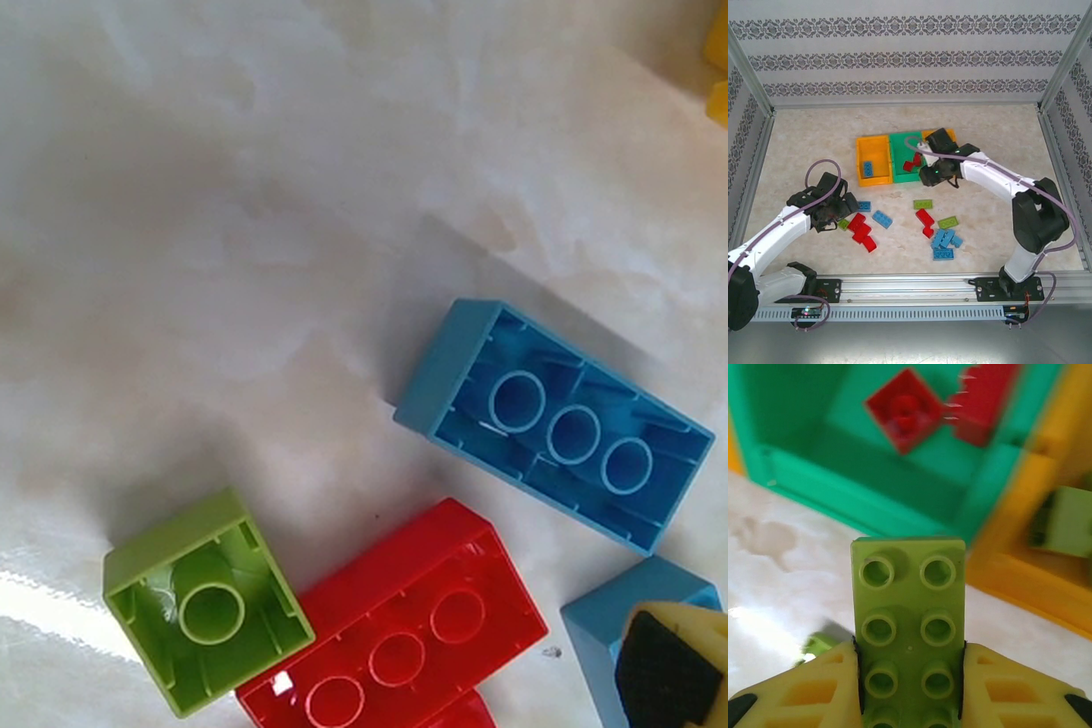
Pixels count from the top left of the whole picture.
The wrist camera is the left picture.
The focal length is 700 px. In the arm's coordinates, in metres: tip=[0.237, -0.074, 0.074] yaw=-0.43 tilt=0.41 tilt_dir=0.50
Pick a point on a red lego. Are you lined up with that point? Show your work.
Red lego: pixel (397, 647)
Going straight down, the gripper lands at: (212, 516)
Offset right in the picture ≈ 0.040 m
Offset up in the picture ≈ -0.032 m
Picture right, in the arm's axes = (cos(yaw), sin(yaw)) = (cos(-0.43), sin(-0.43)) = (0.909, -0.417)
Picture up, in the arm's axes = (-sin(yaw), cos(yaw)) = (0.417, 0.909)
Move = offset right × picture right + offset up × picture up = 0.040 × (0.909, -0.417) + (-0.032) × (0.417, 0.909) = (0.023, -0.046) m
New position = tip + move = (0.237, -0.074) + (0.023, -0.046) = (0.260, -0.120) m
Distance to move = √(0.023² + (-0.046)²) = 0.051 m
Lined up (within 0.02 m)? 0.051 ≥ 0.02, so no
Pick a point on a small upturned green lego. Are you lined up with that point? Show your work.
Small upturned green lego: pixel (208, 599)
Going straight down, the gripper lands at: (212, 516)
Offset right in the picture ≈ -0.002 m
Offset up in the picture ≈ -0.018 m
Picture right, in the arm's axes = (cos(yaw), sin(yaw)) = (cos(-0.43), sin(-0.43)) = (0.909, -0.417)
Picture up, in the arm's axes = (-sin(yaw), cos(yaw)) = (0.417, 0.909)
Move = offset right × picture right + offset up × picture up = -0.002 × (0.909, -0.417) + (-0.018) × (0.417, 0.909) = (-0.009, -0.016) m
New position = tip + move = (0.237, -0.074) + (-0.009, -0.016) = (0.228, -0.090) m
Distance to move = √((-0.009)² + (-0.016)²) = 0.018 m
Lined up (within 0.02 m)? 0.018 < 0.02, so yes
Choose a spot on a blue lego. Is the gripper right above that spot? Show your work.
Blue lego: pixel (557, 422)
Going straight down, the gripper lands at: (212, 516)
Offset right in the picture ≈ 0.076 m
Offset up in the picture ≈ 0.017 m
Picture right, in the arm's axes = (cos(yaw), sin(yaw)) = (cos(-0.43), sin(-0.43)) = (0.909, -0.417)
Picture up, in the arm's axes = (-sin(yaw), cos(yaw)) = (0.417, 0.909)
Move = offset right × picture right + offset up × picture up = 0.076 × (0.909, -0.417) + 0.017 × (0.417, 0.909) = (0.076, -0.016) m
New position = tip + move = (0.237, -0.074) + (0.076, -0.016) = (0.313, -0.090) m
Distance to move = √(0.076² + (-0.016)²) = 0.078 m
Lined up (within 0.02 m)? 0.078 ≥ 0.02, so no
